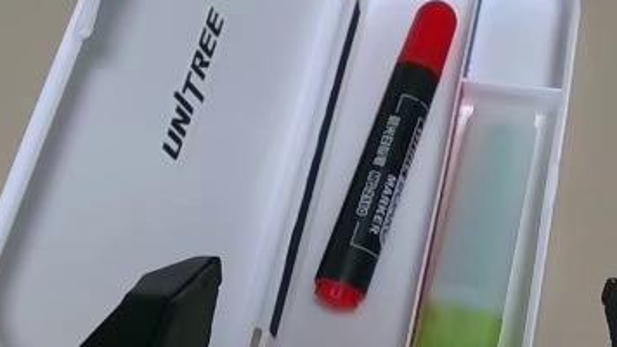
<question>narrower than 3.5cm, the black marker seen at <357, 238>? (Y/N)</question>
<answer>Y</answer>
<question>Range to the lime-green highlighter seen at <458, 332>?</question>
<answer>It's about 21.7cm away.</answer>
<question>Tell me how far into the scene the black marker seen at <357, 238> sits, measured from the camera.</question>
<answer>About 23.1cm.</answer>
